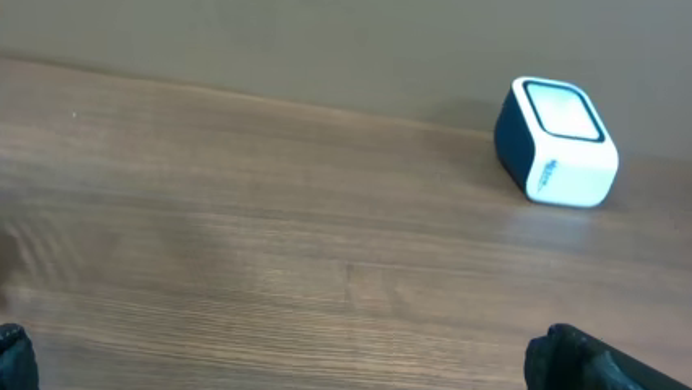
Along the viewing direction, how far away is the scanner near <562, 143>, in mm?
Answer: approximately 524 mm
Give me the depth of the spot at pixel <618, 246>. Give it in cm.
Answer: approximately 50.9 cm
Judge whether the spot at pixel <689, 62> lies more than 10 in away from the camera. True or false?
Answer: true
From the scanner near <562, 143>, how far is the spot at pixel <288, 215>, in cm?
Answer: approximately 27.8 cm
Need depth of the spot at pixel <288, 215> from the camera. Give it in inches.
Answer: approximately 16.9 in
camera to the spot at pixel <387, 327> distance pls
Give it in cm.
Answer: approximately 35.4 cm
